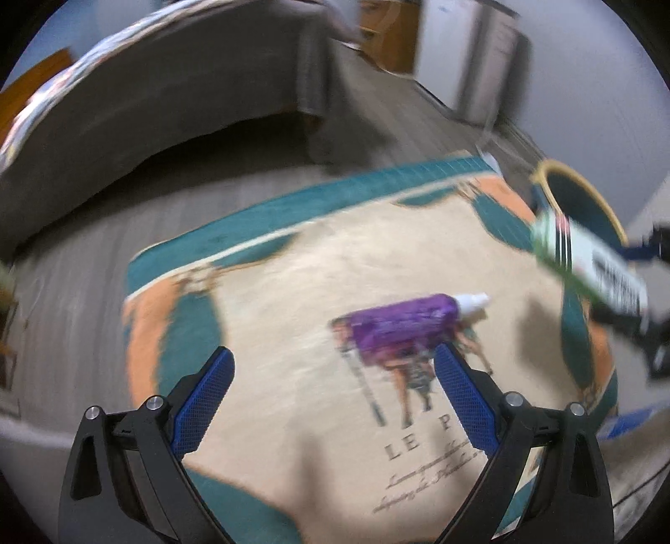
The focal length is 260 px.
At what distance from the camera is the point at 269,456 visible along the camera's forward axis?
0.159m

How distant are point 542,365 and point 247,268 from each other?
30.8 cm

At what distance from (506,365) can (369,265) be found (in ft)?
0.539

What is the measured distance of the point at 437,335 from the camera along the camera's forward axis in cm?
19.4

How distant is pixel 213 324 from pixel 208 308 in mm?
16

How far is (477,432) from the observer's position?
6.4 cm

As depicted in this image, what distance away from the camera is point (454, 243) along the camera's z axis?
9.88 inches

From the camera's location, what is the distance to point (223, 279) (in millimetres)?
226

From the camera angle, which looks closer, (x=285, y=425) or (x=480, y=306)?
(x=285, y=425)

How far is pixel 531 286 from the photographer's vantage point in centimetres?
22.4

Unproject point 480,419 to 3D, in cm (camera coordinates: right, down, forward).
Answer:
(4.7, 4.6, 6.5)

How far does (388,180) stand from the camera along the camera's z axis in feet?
0.923

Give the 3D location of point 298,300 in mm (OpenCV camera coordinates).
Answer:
(-32, 21, 224)

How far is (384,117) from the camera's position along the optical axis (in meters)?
0.813

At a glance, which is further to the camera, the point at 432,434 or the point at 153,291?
the point at 153,291

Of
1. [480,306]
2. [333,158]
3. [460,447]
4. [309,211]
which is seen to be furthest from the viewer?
[333,158]

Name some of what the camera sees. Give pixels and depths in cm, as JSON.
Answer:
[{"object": "rug", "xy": [292, 293], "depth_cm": 22.6}, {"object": "dark sofa", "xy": [167, 96], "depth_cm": 42.0}, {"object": "purple bottle", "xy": [401, 327], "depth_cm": 18.5}]

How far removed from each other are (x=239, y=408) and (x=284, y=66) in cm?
64.3
